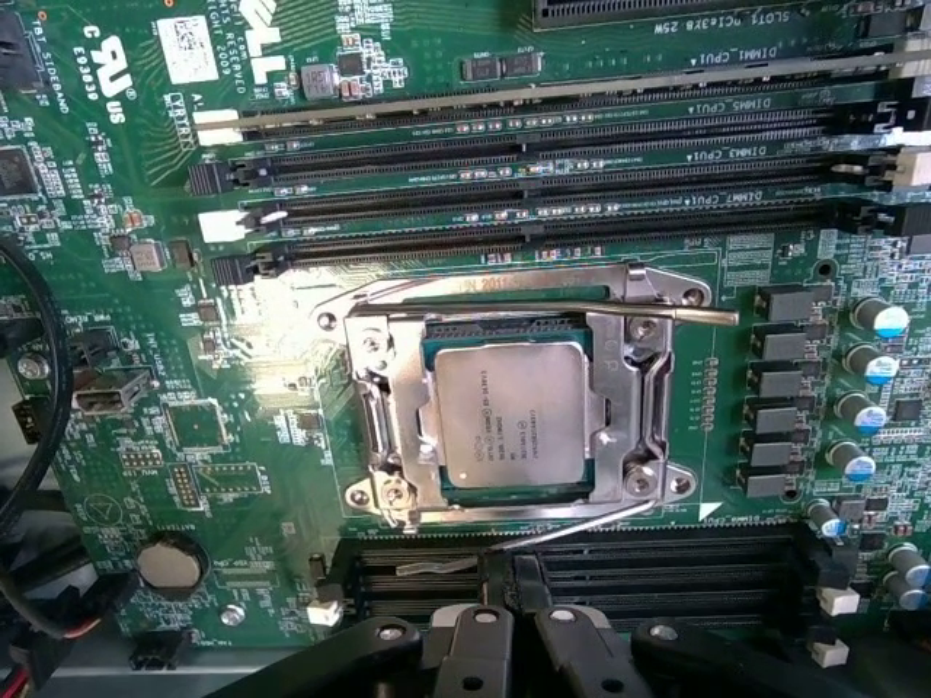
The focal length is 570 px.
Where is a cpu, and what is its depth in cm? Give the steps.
Pixel: (512, 416)
Opposite edges: (438, 418), (588, 413)
Span in pixels = sqrt((588 - 438)^2 + (418 - 413)^2) = 150 px
Physical span ≈ 4.0 cm
Distance = focal length * physical span / span in pixels = 570 * 4.0 / 150 = 15.2 cm
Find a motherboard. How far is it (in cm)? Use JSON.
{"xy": [86, 175], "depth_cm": 14.3}
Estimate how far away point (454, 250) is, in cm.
14.0
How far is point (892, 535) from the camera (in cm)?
17.1
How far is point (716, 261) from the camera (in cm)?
14.2
